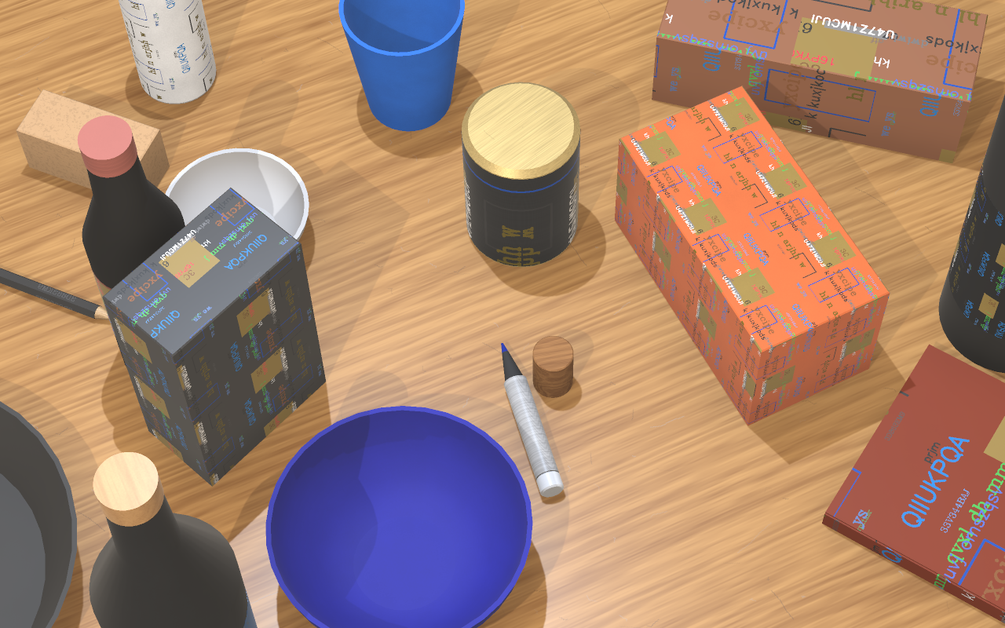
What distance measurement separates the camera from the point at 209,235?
3.907 feet

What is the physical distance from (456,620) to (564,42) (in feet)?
1.465

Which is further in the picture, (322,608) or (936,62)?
(936,62)

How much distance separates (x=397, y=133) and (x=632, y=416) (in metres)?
0.269

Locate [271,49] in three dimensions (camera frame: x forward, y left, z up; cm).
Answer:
(146.6, 16.3, 18.6)

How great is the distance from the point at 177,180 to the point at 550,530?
0.340 metres

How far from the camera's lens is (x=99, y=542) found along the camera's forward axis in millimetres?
1273

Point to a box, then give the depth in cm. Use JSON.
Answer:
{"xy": [219, 334], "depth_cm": 117.8}

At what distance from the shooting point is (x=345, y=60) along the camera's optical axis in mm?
1460

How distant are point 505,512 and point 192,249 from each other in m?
0.244

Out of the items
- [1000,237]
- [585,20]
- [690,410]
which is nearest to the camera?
[1000,237]

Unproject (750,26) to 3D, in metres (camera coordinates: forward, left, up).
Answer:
(1.381, -0.164, 0.191)

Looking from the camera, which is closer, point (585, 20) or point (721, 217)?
point (721, 217)

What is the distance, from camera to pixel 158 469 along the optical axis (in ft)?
4.260

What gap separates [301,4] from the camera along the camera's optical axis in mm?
1486

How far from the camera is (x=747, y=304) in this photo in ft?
4.079

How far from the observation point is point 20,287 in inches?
53.53

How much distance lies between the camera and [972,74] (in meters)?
1.358
